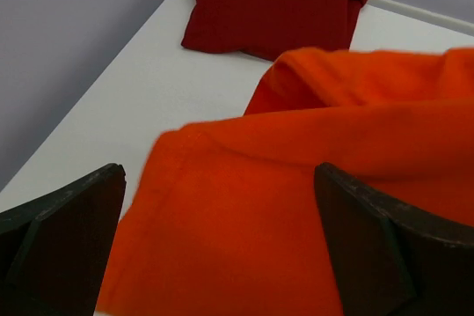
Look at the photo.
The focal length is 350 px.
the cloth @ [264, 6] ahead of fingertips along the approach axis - 15.4 in
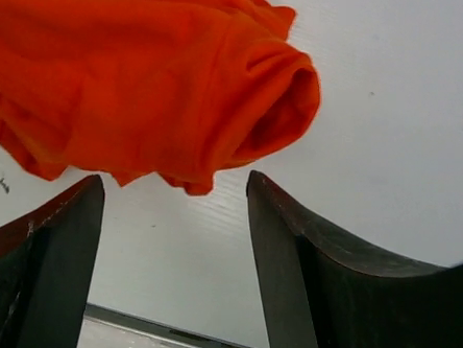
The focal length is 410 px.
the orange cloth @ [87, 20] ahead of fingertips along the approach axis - 3.7 in
